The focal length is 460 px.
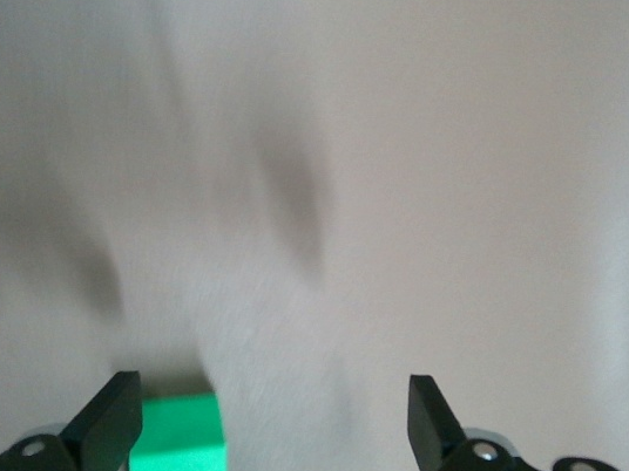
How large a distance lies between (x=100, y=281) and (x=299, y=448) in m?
0.13

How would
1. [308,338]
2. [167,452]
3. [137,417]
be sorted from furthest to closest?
[308,338], [167,452], [137,417]

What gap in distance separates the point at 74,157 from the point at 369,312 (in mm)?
143

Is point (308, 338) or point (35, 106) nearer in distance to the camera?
point (35, 106)

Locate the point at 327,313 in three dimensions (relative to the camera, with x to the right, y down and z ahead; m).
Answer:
(0.006, 0.036, 0.213)

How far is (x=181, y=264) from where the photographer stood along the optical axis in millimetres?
188

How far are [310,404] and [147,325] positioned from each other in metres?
0.09

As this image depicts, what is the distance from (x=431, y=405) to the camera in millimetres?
129

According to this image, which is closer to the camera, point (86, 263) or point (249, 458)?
point (86, 263)

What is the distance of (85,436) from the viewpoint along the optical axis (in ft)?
0.37

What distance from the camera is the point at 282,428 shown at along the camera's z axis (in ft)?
0.72

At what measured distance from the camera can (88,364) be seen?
186 mm

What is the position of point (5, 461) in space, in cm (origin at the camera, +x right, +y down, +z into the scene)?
(-6.9, 5.0, 9.9)

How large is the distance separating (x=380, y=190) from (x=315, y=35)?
0.235 feet

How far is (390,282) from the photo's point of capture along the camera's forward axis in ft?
0.72

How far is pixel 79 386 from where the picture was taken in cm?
18.7

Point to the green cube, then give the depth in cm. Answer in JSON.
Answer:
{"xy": [178, 452], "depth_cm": 16.8}

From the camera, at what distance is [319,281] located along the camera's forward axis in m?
0.21
